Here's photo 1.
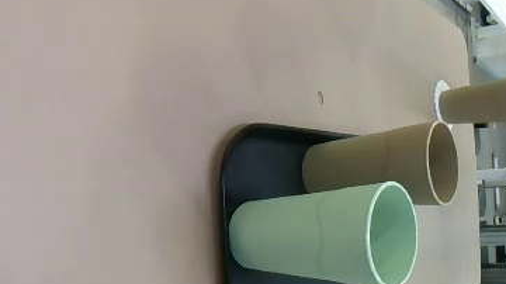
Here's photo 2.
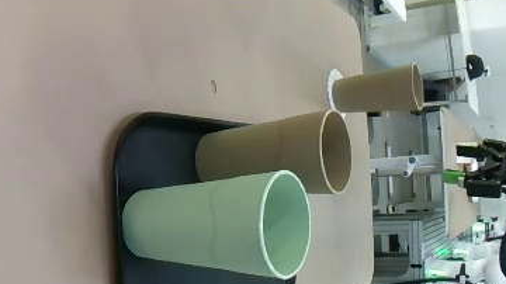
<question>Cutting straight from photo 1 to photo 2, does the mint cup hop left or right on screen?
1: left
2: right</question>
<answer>1</answer>
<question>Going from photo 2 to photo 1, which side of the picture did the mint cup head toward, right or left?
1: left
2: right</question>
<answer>2</answer>
